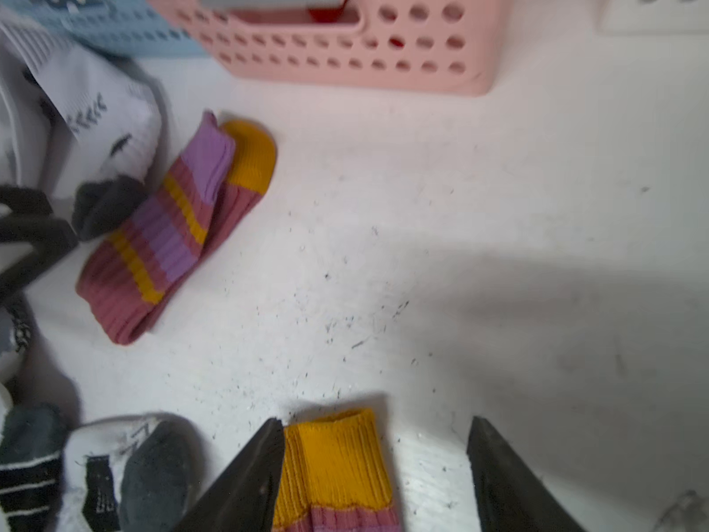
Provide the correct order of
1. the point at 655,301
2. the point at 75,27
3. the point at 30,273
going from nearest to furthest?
the point at 655,301, the point at 30,273, the point at 75,27

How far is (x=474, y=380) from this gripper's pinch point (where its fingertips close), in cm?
7.1

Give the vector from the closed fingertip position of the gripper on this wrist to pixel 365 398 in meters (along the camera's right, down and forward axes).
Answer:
(0.000, 0.017, 0.066)

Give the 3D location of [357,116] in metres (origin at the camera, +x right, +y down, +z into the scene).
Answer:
(0.003, -0.091, 0.194)

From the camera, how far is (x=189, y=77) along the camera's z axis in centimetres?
26.2

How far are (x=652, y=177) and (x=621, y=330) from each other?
0.068 m

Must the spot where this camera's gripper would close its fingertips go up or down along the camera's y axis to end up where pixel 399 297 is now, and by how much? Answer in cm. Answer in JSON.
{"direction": "up", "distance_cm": 3.4}

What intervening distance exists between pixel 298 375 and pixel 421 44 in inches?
6.97

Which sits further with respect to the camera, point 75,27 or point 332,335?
point 75,27

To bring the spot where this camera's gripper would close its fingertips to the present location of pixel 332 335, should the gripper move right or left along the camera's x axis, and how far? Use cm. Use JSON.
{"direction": "left", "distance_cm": 1.9}

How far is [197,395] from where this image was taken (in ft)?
0.662

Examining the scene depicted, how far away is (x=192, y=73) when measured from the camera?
0.856 ft

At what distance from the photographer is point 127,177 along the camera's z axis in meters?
0.221

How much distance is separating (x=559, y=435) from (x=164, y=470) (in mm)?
208

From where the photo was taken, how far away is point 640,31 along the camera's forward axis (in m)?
0.139

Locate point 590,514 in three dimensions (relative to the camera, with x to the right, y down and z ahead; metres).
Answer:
(0.098, 0.096, 0.118)

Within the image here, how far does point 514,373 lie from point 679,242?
0.294ft

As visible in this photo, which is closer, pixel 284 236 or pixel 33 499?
pixel 284 236

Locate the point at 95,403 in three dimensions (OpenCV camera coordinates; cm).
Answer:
(-19.0, 9.4, 23.4)

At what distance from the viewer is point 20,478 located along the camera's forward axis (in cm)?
22.0

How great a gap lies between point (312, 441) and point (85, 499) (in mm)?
174

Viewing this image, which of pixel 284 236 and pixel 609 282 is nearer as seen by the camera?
pixel 609 282

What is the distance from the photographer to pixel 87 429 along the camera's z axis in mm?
223

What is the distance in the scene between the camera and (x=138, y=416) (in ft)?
0.713

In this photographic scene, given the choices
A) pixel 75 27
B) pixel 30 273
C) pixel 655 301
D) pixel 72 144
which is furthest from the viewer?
pixel 72 144

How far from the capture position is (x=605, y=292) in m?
0.129

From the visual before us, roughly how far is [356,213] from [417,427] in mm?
115
